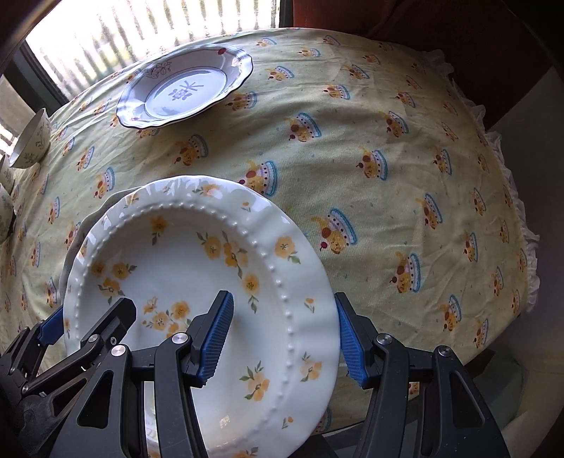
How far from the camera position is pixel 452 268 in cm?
18.2

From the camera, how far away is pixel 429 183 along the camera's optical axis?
20.1cm

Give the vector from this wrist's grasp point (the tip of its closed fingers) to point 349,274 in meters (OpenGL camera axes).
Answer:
(0.058, 0.009, -0.048)

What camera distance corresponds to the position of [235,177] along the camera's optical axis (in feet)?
0.616

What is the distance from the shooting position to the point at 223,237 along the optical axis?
12.6 centimetres

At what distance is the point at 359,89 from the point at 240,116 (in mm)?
165

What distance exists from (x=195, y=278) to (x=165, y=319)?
0.039m

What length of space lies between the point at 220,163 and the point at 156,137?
0.317ft

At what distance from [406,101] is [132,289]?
392mm

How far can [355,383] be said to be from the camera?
15.6 cm

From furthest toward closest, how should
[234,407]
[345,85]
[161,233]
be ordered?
[345,85] → [161,233] → [234,407]

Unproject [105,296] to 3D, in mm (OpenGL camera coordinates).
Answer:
(-136, -42, -124)

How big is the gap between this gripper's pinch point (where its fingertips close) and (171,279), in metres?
0.077

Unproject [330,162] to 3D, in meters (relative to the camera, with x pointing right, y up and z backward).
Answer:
(0.049, 0.076, -0.196)

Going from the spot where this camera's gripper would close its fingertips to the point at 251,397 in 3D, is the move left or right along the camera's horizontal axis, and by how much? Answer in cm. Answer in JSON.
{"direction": "left", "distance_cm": 1.8}

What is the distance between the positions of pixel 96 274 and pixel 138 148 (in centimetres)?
15.4

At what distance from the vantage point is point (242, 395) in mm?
108

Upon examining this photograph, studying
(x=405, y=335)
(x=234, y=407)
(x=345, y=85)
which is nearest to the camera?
(x=234, y=407)

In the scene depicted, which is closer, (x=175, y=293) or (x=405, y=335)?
(x=175, y=293)

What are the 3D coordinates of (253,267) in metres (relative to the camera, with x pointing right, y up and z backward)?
(-0.015, -0.014, -0.120)

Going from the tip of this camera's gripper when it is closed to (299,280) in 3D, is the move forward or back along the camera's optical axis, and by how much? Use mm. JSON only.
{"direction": "back", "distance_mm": 22}

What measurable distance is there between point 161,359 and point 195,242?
85mm

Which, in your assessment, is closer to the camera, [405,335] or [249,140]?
[405,335]

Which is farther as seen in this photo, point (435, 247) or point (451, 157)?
point (451, 157)

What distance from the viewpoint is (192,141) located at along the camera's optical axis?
0.196m

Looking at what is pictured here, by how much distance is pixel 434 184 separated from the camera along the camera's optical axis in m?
0.201

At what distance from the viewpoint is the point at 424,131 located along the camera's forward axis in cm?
21.3
